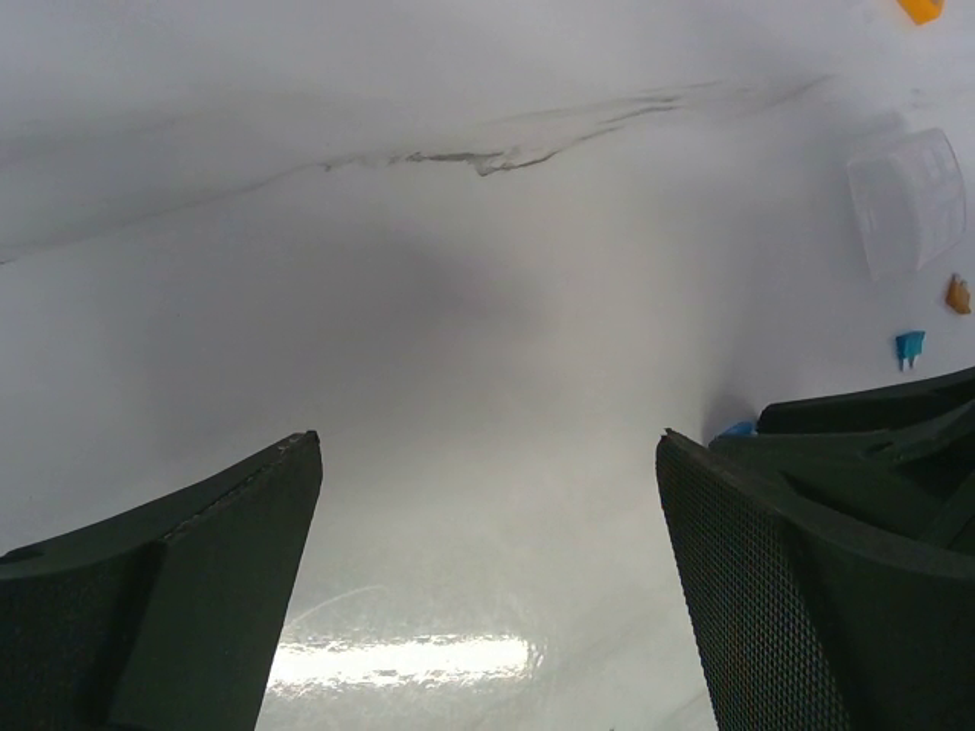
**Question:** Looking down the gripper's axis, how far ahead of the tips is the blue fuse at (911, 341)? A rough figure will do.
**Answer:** Moving straight along its axis, the tool tip reaches the level of the blue fuse at (911, 341) after 12 cm.

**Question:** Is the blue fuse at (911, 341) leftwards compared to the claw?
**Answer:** No.

